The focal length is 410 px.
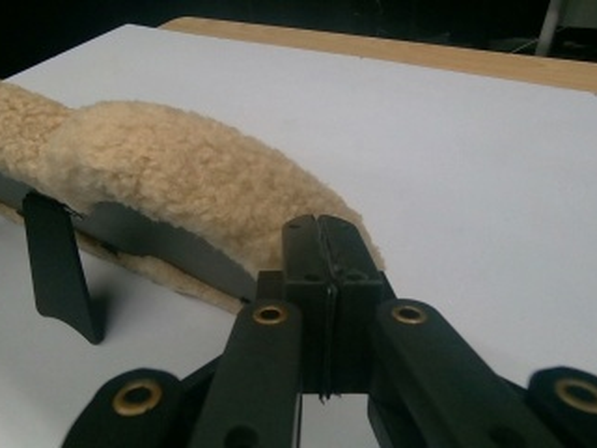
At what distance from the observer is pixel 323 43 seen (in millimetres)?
492

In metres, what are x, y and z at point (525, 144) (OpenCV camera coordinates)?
(0.158, -0.056, 0.289)

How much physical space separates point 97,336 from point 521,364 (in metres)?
0.204

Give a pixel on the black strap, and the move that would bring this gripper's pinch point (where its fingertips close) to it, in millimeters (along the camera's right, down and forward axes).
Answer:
[60,271], offset (-126, 18, 89)

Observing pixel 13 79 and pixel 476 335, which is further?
pixel 13 79

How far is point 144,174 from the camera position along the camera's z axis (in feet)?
0.440

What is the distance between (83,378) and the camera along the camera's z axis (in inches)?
7.61

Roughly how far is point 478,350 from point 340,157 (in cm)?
16.4

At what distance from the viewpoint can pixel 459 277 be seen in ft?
0.704

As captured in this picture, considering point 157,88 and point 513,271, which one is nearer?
point 513,271

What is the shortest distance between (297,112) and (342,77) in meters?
0.075

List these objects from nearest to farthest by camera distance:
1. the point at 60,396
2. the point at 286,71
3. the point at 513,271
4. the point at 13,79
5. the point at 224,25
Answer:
the point at 60,396 < the point at 513,271 < the point at 286,71 < the point at 13,79 < the point at 224,25

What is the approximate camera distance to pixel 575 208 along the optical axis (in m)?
0.242

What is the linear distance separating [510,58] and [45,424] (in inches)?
19.03

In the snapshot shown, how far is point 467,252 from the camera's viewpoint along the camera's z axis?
0.226 metres

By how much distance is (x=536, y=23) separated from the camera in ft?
5.272

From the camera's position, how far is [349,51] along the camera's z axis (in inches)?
18.45

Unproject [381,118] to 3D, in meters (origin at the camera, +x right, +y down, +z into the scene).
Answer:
(0.067, -0.086, 0.334)
